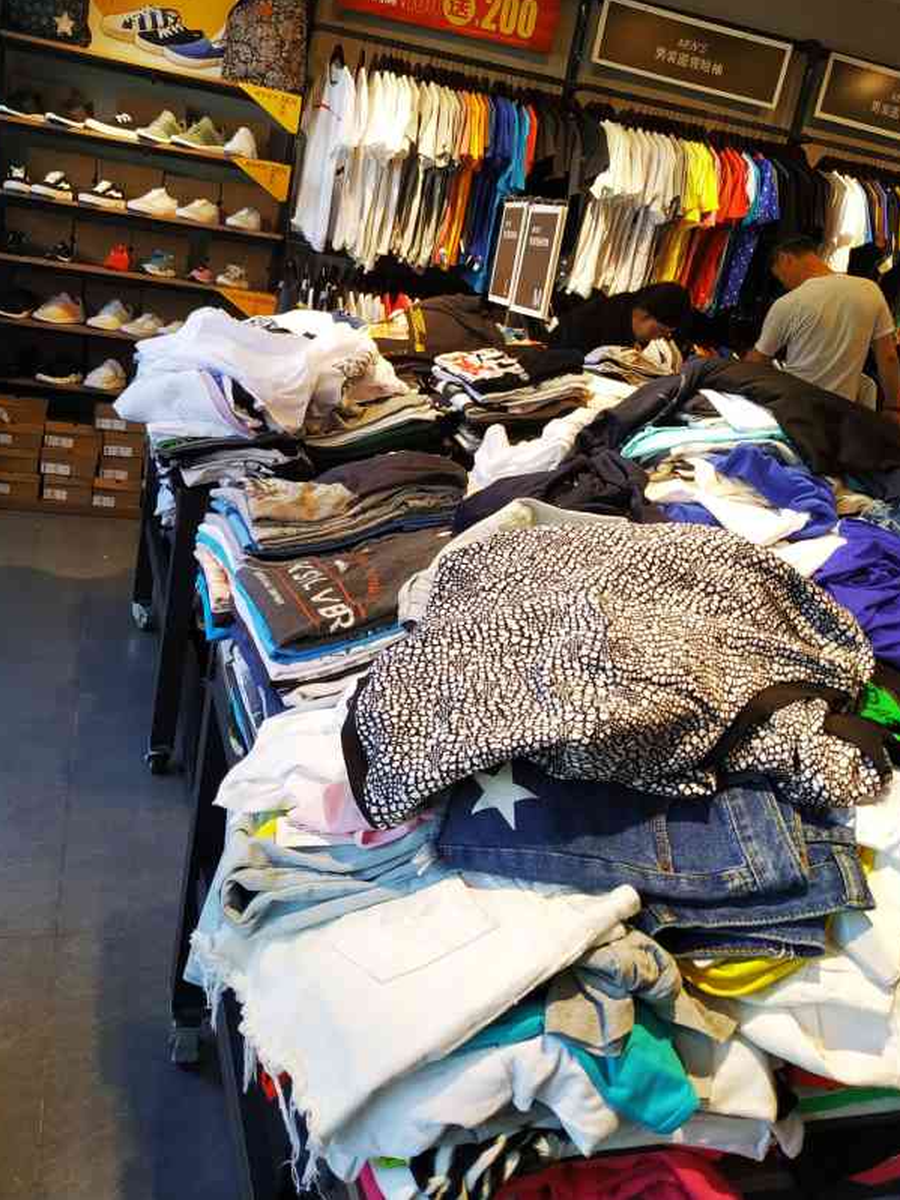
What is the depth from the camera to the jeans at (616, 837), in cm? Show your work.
Edges: (435, 845), (867, 884)
Physical span parallel to the image plane: about 43.2 cm
Apparent span = sqrt((867 - 435)^2 + (884 - 845)^2) = 434 px
Focal length: about 970 px
Depth = focal length * physical span / apparent span = 970 * 43.2 / 434 = 96.6 cm
